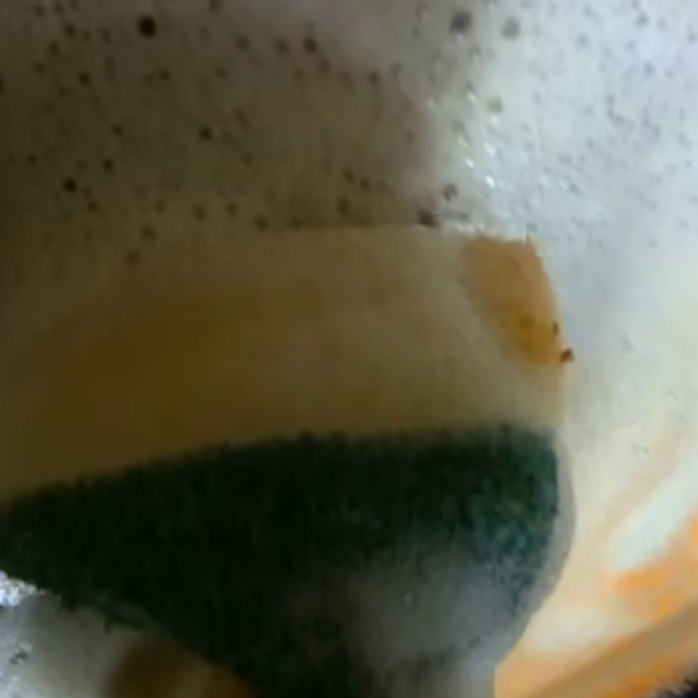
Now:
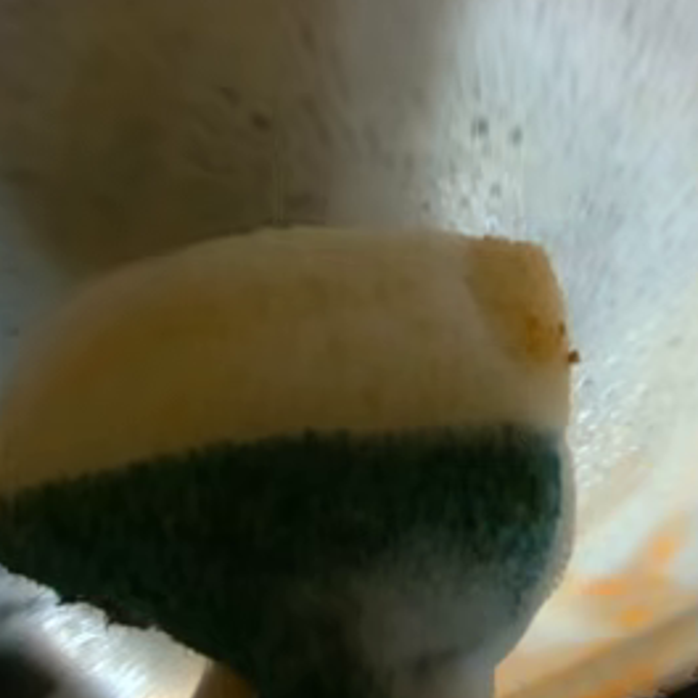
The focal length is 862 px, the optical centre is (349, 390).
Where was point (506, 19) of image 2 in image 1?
out of view
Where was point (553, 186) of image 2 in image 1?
[569, 95]
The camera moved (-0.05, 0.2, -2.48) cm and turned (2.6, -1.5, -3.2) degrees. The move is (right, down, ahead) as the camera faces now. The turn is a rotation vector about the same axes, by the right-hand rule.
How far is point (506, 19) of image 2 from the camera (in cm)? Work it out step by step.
Match in image 1: out of view, so can't triangulate
Estimated depth: about 10.0 cm
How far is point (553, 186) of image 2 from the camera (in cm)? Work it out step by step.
Match in image 1: (569, 95)
Lens distortion: small
Corrected for the turn = (569, 95) rotated by (-2.6, 1.5, 3.2) degrees = (605, 149)
Disparity in x = 605 - 553 = 52 px
Pixels from centre = 605 - 349 = 256 px
Depth = (focal length * move right - pixels from centre * move ahead) / disparity = (862 * (-0.05) - 256 * (-2.48)) / 52 = (-43.1 - (-634.88)) / 52 = 591.78 / 52 = 11.4 cm
